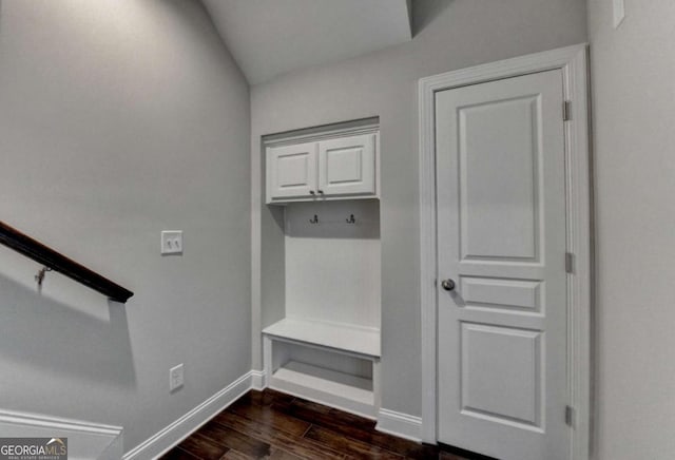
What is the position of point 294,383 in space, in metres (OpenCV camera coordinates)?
(-0.31, 1.11, 2.09)

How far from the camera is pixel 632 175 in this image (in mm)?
1015

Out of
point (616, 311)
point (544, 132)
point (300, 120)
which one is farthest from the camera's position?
point (300, 120)

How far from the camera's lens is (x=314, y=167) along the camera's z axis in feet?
6.59

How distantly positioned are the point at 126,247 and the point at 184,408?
1010mm

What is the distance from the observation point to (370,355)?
5.90ft

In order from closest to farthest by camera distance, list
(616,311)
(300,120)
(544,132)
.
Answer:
1. (616,311)
2. (544,132)
3. (300,120)

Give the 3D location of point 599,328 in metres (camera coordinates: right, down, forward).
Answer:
(1.17, 0.44, 1.28)

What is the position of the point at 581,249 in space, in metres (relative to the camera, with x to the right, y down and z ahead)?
(1.12, 0.09, 1.33)

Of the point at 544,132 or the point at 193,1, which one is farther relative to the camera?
the point at 193,1

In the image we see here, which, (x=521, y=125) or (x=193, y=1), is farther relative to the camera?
(x=193, y=1)

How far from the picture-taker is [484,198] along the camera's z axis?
1.52m

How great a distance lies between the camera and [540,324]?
1424 millimetres

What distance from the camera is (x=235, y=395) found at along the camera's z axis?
203 centimetres

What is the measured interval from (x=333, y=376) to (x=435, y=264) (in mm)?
1230

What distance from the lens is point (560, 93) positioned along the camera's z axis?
1376mm

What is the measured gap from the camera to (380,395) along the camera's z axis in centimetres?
179

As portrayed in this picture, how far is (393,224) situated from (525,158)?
0.74 metres

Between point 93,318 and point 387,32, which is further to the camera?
point 387,32

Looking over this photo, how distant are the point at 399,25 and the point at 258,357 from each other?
2.39 meters

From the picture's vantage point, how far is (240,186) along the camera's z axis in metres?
2.09

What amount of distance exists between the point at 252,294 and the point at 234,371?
0.54m

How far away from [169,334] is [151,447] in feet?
1.84
